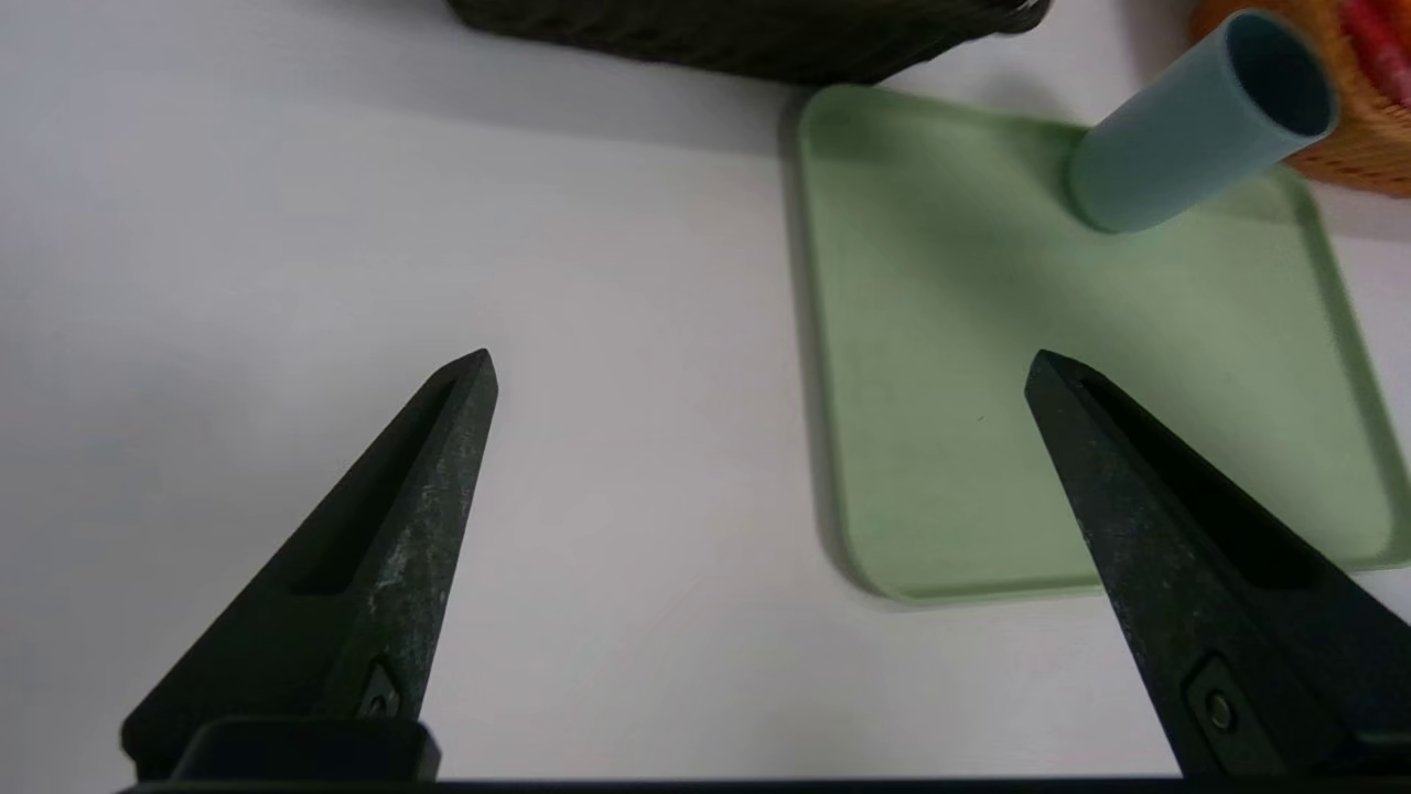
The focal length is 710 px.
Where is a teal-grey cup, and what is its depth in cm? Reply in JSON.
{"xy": [1237, 106], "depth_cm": 32.1}
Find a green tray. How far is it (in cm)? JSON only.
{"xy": [967, 277], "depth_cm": 37.9}
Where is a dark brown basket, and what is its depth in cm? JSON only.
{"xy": [816, 42], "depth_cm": 34.3}
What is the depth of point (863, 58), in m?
0.358
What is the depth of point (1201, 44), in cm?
33.5
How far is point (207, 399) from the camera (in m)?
0.264
